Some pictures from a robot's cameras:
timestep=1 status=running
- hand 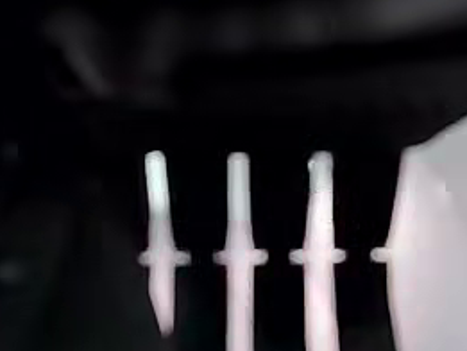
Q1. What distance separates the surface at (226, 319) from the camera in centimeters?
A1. 13.0 centimeters.

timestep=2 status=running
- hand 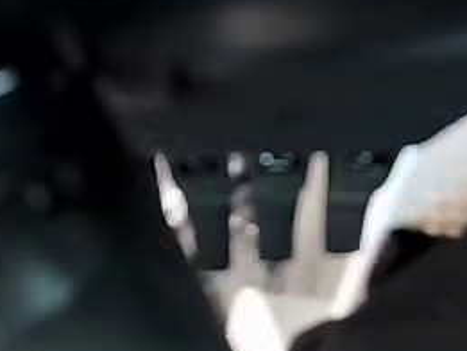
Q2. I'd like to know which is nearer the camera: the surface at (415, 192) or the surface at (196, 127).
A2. The surface at (196, 127).

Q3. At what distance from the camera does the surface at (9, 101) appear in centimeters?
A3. 6.0 centimeters.

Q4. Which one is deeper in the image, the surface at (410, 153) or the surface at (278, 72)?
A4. The surface at (410, 153).

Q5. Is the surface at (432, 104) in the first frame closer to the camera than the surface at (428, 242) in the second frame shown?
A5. Yes.

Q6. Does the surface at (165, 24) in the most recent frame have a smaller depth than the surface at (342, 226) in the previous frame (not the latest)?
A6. Yes.

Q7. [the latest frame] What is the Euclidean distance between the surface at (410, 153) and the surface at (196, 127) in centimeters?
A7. 24.6 centimeters.

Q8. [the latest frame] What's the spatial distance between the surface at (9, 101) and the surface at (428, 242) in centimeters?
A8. 31.8 centimeters.

